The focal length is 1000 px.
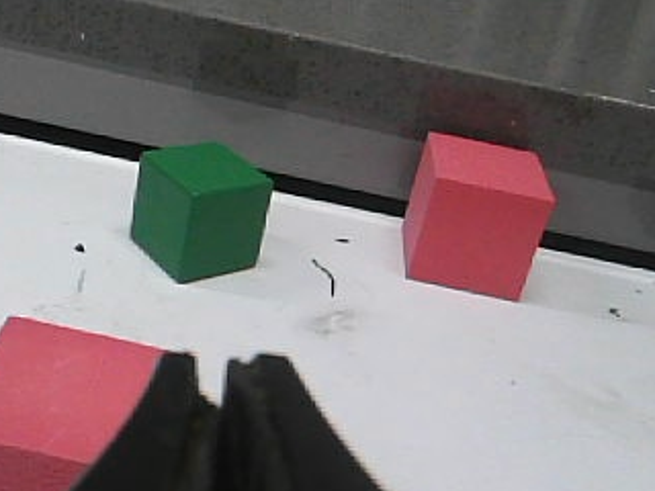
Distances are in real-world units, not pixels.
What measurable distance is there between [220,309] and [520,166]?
180mm

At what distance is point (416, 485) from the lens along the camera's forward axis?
0.39m

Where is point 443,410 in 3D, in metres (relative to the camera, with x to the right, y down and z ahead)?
(0.049, 0.070, 0.437)

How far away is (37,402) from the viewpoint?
0.29 meters

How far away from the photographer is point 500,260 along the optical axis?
519 millimetres

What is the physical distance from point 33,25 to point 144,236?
0.15 m

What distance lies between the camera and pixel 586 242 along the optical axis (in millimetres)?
598

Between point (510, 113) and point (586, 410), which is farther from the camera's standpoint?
point (510, 113)

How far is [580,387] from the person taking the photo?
47.7 cm

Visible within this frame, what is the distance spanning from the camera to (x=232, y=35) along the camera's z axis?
0.55 meters

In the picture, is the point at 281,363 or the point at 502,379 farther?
the point at 502,379

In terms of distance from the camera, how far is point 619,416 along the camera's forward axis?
46.5 cm

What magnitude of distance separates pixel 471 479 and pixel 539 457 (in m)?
0.04

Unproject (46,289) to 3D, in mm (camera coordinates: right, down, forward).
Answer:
(-127, 20, 447)

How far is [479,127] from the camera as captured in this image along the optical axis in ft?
1.85

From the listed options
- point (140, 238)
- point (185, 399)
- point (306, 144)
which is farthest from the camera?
point (306, 144)

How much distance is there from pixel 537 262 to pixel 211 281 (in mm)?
197

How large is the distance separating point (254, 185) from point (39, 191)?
127 mm

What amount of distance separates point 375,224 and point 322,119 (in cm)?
6.7

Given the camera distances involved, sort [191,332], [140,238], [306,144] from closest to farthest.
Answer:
[191,332] → [140,238] → [306,144]

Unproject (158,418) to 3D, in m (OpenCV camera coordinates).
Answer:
(-0.018, 0.018, 0.104)

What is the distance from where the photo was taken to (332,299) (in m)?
0.49

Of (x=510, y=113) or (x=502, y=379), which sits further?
(x=510, y=113)
